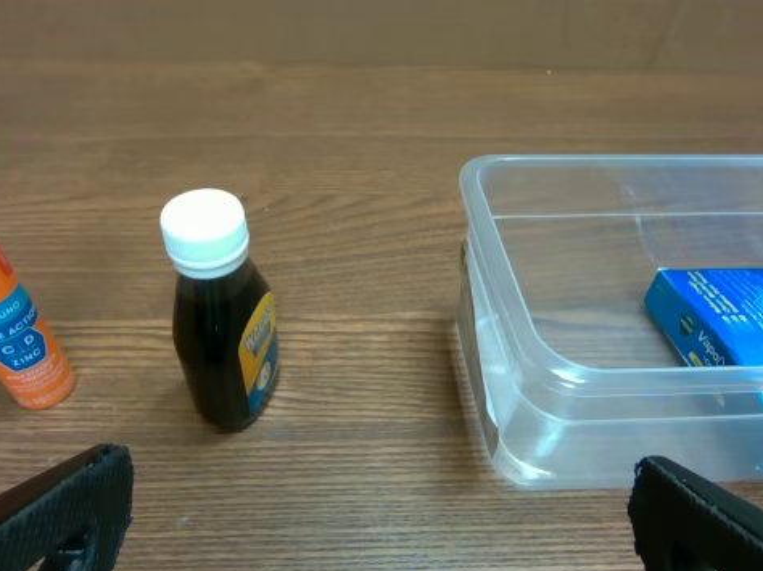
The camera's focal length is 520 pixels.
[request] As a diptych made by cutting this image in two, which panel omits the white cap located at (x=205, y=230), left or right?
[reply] Right.
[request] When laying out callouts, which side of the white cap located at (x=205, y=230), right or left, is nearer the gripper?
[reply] Right.
